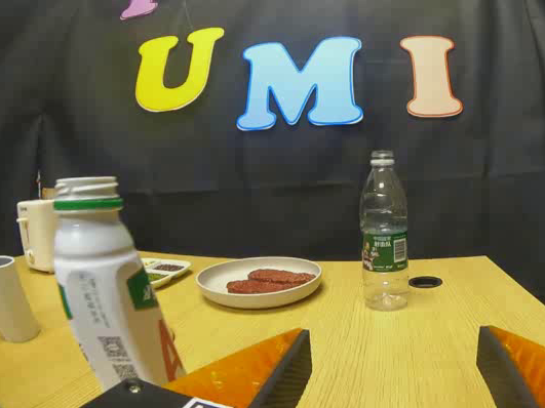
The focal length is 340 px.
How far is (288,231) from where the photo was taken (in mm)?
908

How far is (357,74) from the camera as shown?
83.9 cm

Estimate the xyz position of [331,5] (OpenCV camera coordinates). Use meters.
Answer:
(0.117, -0.701, 0.869)

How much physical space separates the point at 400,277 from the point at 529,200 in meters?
0.530

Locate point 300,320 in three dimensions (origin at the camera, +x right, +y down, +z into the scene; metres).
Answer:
(0.025, 0.161, 0.390)

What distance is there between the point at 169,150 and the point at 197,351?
2.764ft

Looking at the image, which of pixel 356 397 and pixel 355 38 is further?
pixel 355 38

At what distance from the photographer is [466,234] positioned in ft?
2.448

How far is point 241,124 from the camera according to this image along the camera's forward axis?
95.0cm

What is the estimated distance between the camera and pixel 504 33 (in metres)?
0.667

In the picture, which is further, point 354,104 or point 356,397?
point 354,104

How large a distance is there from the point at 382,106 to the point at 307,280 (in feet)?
1.902

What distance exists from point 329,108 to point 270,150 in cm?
20.6

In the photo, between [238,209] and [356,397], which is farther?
[238,209]

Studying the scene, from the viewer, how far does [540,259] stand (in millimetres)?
605

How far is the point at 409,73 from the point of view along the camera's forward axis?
0.793 metres

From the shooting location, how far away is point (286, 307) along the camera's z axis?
0.445 metres
